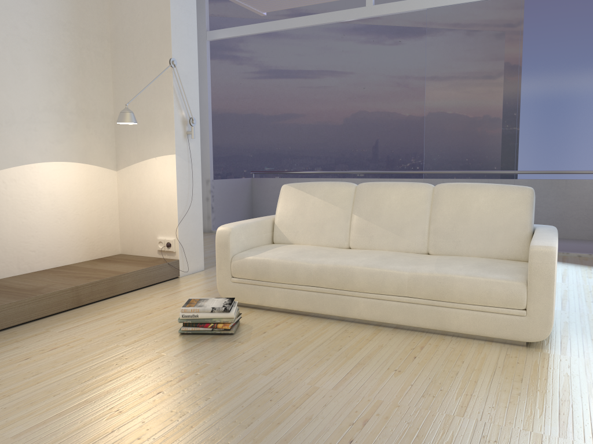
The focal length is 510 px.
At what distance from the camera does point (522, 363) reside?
2550mm

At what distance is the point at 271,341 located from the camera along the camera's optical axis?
114 inches

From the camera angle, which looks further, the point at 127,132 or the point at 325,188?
the point at 127,132

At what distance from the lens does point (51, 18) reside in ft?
13.5

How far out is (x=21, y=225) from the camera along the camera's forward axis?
13.0 feet

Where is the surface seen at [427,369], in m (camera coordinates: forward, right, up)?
(2.49, 0.64, -0.71)

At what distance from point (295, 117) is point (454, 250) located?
26.6 feet

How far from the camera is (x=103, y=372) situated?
2.49 metres

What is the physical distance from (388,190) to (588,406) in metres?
1.95

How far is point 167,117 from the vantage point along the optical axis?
4.44 meters

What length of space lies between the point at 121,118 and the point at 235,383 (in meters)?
2.32

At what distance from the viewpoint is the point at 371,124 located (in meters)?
11.4

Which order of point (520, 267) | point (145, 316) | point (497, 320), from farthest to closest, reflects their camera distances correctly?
1. point (145, 316)
2. point (520, 267)
3. point (497, 320)

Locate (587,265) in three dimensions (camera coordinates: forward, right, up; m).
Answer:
(4.95, 2.81, -0.42)

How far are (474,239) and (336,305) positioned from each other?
39.5 inches

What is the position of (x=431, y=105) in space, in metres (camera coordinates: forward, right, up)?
(5.94, 1.56, 1.35)

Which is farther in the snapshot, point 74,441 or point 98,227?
point 98,227

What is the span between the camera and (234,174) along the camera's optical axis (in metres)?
10.9

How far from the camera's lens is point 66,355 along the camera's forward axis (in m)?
2.71

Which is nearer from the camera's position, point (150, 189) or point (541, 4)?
point (150, 189)

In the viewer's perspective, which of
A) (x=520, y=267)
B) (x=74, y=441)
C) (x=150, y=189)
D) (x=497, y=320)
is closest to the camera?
(x=74, y=441)

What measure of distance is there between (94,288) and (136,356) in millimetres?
1239

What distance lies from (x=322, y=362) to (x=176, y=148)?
257cm
